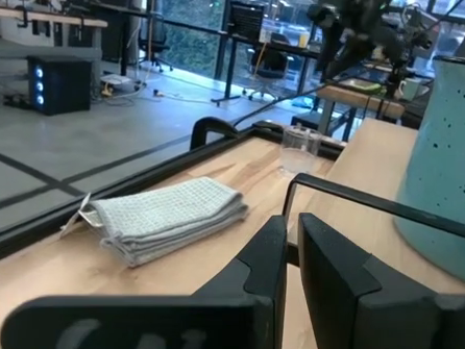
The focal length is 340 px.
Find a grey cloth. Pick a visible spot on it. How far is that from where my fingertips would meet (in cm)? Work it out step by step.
Where the fingertips would meet: at (290, 229), depth ≈ 11.0 cm
Grey cloth: at (156, 220), depth ≈ 38.4 cm
Ahead = object depth - fingertip depth = 38.4 - 11.0 = 27.4 cm
Right of the fingertips ≈ -12.6 cm
Down from the fingertips ≈ 3.8 cm
Distance = √(ahead² + right² + down²) = √(27.4² + (-12.6)² + 3.8²) = 30.4 cm
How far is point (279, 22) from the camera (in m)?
4.315
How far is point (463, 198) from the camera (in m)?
0.179
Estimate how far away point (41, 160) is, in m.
2.305
